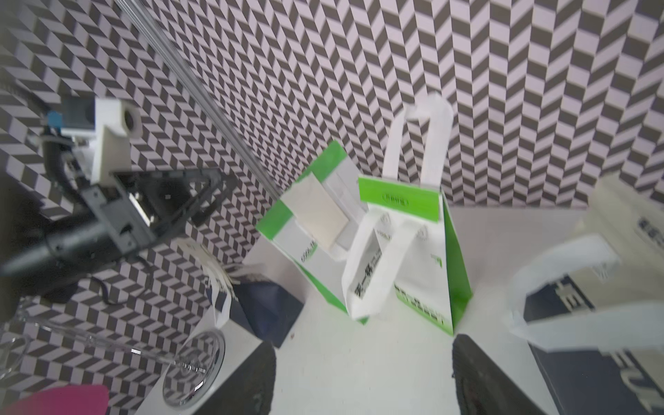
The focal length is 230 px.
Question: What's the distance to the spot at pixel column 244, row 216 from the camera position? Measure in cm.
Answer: The depth is 80.0 centimeters.

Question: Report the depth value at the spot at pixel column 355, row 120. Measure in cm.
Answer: It's roughly 51.4 centimeters from the lens.

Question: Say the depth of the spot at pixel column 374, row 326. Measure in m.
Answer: 0.439 meters, roughly.

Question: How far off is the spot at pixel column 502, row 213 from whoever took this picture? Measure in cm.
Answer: The depth is 49.9 centimeters.

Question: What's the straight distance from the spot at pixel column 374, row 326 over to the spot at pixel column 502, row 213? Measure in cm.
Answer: Looks like 35.0 centimeters.

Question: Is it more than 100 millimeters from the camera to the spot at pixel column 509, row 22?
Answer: Yes

